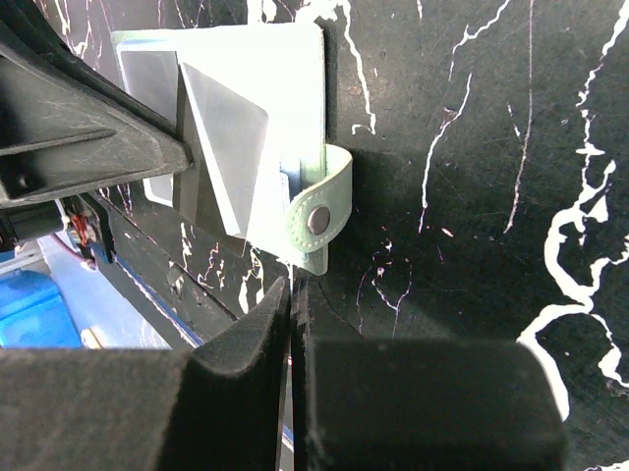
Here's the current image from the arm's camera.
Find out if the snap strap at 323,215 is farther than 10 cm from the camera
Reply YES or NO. YES
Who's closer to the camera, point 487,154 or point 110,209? It looks like point 487,154 is nearer.
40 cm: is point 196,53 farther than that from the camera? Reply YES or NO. NO
